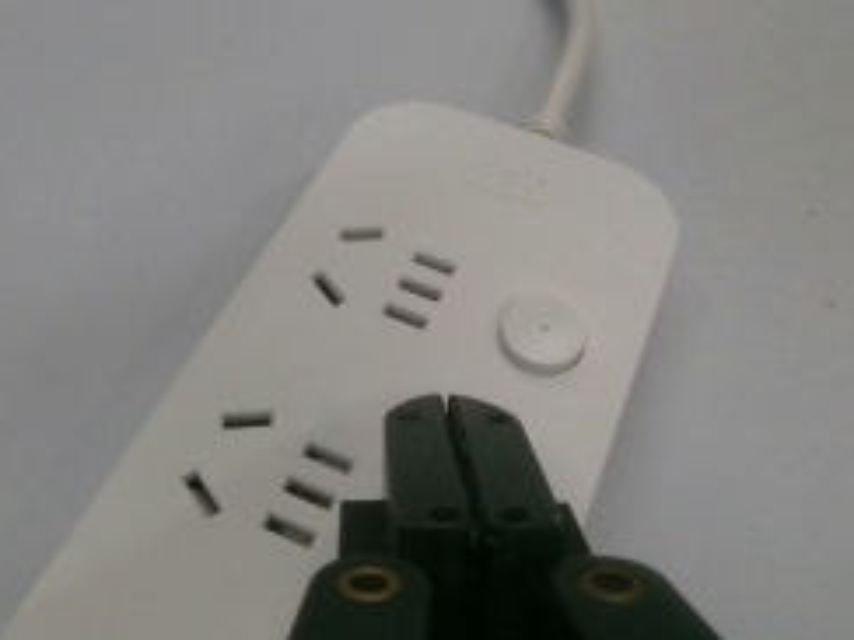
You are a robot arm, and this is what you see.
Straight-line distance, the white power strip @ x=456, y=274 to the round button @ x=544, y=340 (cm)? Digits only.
2.0
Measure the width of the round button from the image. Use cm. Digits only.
1.4
